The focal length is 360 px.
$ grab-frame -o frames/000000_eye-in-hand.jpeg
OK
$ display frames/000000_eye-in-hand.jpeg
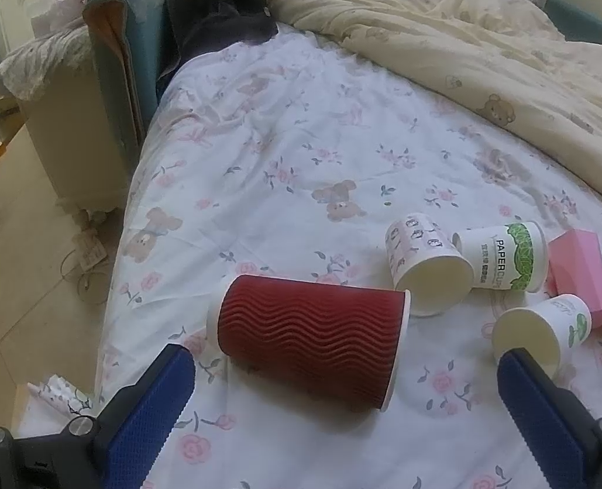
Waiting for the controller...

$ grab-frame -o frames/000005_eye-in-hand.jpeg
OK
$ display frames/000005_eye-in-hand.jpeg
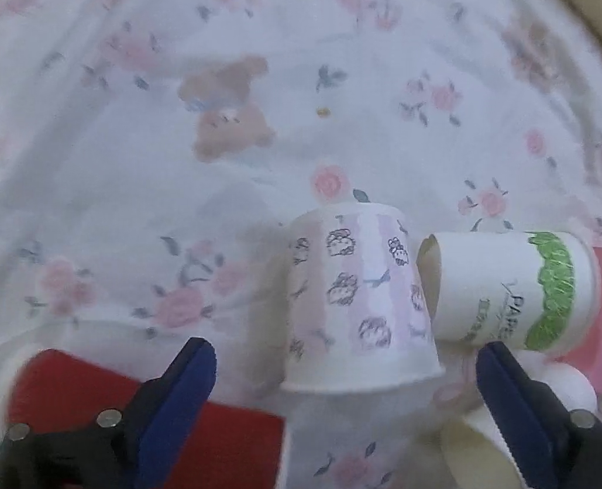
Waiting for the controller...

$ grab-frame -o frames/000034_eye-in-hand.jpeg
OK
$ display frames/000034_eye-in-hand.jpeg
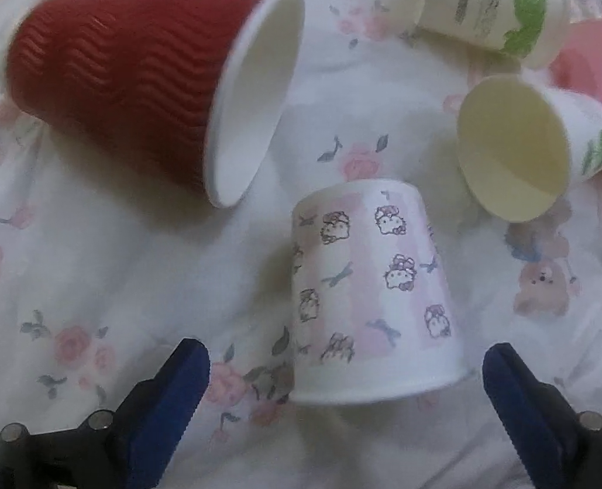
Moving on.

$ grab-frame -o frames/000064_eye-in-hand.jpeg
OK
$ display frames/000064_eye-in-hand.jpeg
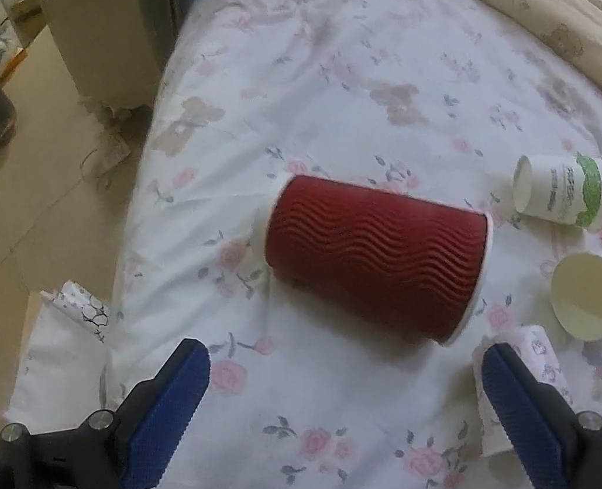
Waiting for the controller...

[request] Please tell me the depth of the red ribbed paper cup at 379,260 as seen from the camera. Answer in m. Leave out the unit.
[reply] 0.183
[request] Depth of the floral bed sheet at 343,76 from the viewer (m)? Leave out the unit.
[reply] 0.336
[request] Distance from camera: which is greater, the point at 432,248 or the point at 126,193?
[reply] point at 126,193
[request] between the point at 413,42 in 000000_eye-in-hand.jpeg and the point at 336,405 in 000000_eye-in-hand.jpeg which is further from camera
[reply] point at 413,42 in 000000_eye-in-hand.jpeg
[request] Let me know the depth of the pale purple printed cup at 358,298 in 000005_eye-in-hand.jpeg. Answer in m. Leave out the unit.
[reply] 0.126
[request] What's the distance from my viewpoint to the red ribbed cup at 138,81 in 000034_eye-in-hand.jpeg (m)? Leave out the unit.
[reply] 0.092
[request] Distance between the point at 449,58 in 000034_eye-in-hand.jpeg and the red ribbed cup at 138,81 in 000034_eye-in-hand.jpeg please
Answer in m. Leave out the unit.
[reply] 0.177
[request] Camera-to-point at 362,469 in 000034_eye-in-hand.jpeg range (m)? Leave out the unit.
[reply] 0.145
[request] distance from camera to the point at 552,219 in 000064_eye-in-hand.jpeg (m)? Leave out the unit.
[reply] 0.254
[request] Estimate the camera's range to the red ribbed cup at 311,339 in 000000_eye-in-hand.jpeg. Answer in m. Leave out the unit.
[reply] 0.214
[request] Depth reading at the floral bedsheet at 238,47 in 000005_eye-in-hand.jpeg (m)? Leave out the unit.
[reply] 0.191
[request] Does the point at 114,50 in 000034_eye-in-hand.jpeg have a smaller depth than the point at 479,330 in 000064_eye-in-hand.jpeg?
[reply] Yes.
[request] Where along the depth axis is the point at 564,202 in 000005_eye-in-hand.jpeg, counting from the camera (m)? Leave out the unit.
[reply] 0.212
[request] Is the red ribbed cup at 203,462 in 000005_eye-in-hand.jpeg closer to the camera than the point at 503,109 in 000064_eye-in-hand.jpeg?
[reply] Yes.
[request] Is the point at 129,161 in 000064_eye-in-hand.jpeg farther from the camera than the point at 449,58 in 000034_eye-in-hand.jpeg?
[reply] Yes.
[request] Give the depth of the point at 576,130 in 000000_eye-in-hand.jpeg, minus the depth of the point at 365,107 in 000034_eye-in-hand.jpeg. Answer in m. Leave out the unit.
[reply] 0.252
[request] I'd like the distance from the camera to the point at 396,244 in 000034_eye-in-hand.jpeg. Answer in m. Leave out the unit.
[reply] 0.114
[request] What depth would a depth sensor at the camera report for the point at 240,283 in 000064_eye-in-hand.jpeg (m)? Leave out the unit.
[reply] 0.233
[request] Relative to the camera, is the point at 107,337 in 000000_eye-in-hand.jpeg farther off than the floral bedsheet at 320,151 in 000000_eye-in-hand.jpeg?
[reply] No.
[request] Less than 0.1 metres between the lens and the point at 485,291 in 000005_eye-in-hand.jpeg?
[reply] No.
